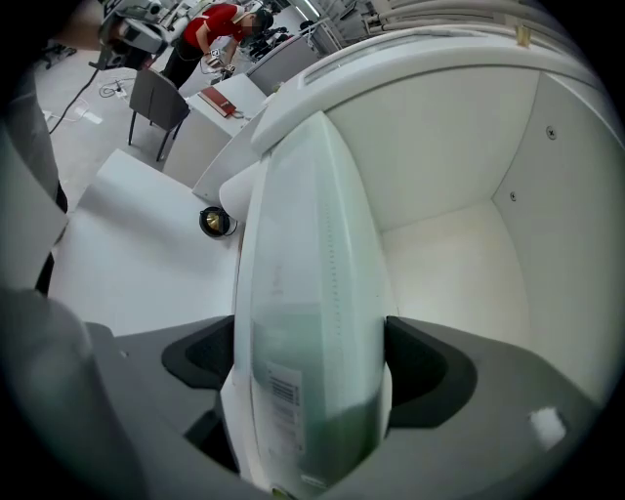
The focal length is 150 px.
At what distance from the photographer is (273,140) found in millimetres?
106

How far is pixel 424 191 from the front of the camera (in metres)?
0.16

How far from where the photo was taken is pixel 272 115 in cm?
10.4

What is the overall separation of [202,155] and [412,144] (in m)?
1.30

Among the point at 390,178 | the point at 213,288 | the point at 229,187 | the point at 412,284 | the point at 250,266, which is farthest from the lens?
the point at 213,288

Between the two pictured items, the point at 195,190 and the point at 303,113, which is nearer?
the point at 303,113

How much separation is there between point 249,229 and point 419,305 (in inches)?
10.41

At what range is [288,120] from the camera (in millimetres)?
93

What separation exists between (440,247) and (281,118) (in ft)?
0.92

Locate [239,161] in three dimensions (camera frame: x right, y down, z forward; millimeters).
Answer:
(-224, -269, 400)

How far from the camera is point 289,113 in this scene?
0.296ft

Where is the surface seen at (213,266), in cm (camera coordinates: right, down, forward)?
(-37.3, 7.3, 50.1)

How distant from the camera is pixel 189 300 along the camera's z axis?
39.2cm

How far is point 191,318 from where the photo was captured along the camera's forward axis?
37.5 cm

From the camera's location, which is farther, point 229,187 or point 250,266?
point 229,187

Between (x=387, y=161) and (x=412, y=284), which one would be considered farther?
(x=412, y=284)

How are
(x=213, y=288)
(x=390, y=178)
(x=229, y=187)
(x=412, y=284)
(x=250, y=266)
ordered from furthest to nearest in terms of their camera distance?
(x=213, y=288) → (x=229, y=187) → (x=412, y=284) → (x=390, y=178) → (x=250, y=266)

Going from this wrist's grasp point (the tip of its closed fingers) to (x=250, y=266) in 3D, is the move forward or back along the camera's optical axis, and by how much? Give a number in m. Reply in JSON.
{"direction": "back", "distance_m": 0.025}

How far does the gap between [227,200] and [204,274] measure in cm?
28.7

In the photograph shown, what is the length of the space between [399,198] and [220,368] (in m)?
0.24

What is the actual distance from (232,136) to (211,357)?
113.8cm

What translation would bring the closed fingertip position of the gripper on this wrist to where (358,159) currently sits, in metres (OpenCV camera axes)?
(0.053, -0.137, 0.019)

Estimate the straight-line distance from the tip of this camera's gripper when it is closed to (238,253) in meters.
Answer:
0.53

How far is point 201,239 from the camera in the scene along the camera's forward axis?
0.49 m

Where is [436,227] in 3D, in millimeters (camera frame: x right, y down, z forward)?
(218, -35, 211)

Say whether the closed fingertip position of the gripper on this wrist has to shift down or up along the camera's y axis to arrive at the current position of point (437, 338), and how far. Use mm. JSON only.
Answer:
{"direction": "up", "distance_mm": 18}

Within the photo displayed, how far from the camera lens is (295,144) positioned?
87 millimetres
